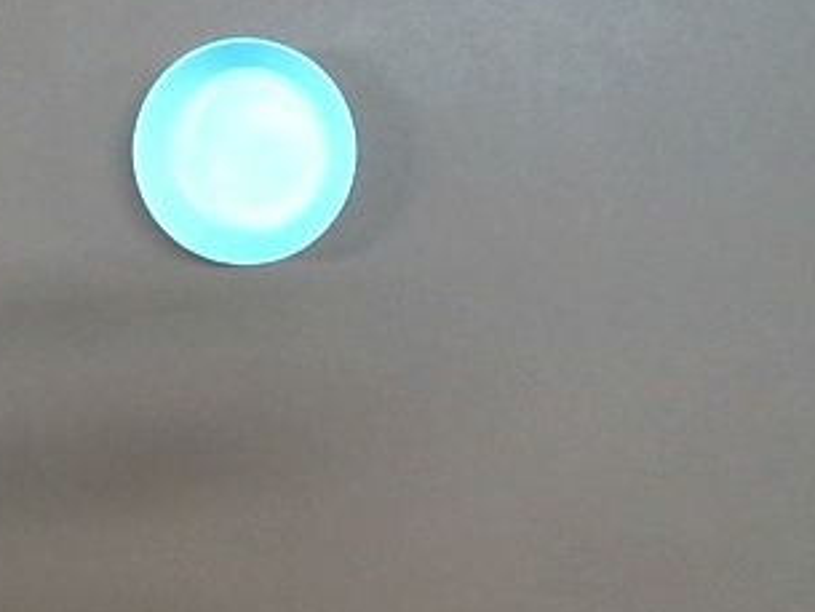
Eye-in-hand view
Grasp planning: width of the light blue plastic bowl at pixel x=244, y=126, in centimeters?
12.1 centimeters

